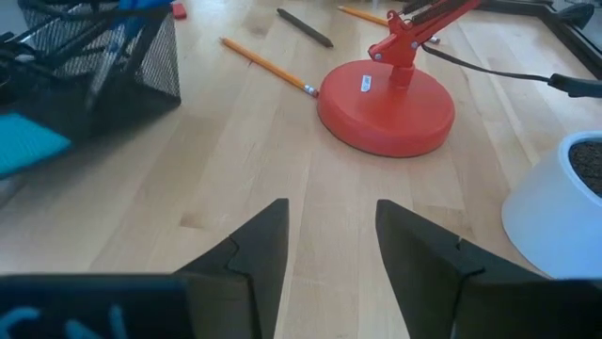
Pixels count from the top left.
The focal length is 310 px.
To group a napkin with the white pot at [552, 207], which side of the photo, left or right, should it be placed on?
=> right
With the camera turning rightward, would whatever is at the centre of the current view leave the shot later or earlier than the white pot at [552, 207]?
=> earlier
